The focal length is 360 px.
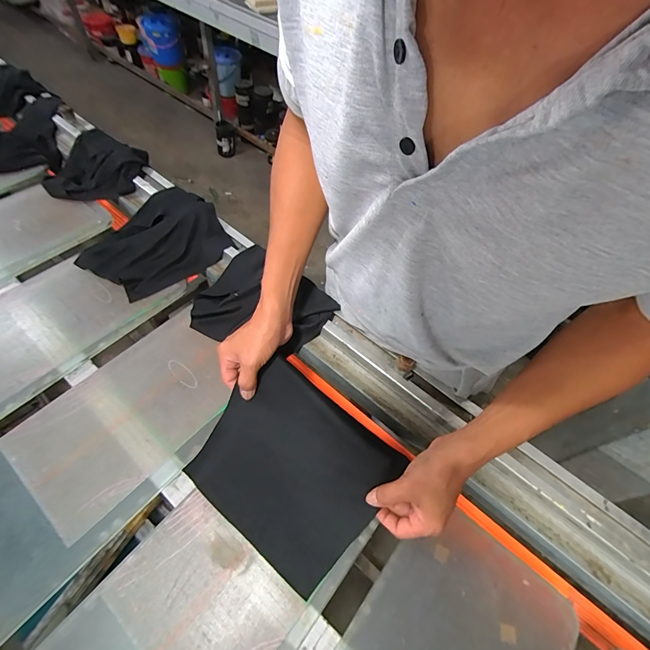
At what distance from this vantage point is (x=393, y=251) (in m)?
0.314

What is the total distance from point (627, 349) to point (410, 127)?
30.2cm

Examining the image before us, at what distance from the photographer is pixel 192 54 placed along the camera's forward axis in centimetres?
214.4

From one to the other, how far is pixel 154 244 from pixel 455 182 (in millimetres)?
545

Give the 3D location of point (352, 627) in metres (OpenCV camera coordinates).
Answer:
(0.029, 0.318, 0.374)

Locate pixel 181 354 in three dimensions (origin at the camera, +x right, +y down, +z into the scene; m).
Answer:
(-0.214, 0.044, 0.532)

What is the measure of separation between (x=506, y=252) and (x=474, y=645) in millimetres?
408

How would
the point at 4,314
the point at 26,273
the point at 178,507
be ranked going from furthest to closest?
the point at 26,273 → the point at 4,314 → the point at 178,507

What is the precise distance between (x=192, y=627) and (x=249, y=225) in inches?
66.34

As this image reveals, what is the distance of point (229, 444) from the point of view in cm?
46.2

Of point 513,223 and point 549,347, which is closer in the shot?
point 513,223

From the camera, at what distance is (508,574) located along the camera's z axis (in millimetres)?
408

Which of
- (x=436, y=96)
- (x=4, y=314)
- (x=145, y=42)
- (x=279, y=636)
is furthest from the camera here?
(x=145, y=42)

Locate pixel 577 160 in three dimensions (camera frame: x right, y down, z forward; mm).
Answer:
(124, -81, 174)

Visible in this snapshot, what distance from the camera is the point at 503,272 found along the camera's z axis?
255 mm

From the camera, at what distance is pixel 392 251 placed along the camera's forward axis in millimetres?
314

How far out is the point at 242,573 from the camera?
0.390 meters

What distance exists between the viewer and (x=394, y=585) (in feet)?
1.300

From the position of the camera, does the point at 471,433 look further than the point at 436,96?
Yes

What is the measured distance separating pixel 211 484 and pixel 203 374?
150mm

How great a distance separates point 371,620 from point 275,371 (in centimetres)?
29.5

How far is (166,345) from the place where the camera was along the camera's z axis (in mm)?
534

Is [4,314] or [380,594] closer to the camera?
[380,594]
